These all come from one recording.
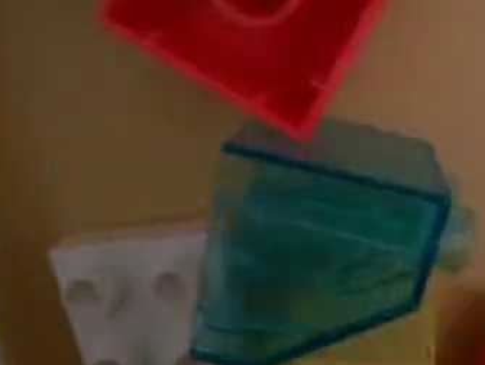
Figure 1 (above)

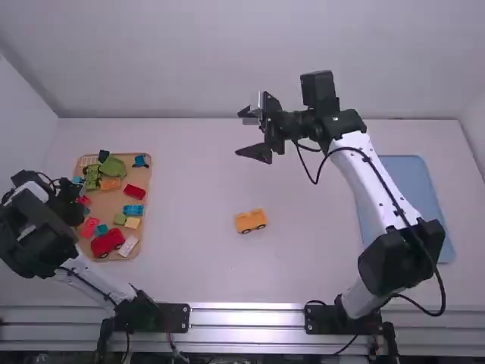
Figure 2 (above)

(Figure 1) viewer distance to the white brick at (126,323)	11.5 centimetres
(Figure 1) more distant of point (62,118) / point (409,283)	point (62,118)
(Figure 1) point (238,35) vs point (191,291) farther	point (191,291)
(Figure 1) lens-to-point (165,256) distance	10.8 centimetres
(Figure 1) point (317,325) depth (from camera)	8.0 centimetres
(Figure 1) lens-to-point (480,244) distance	9.9 centimetres
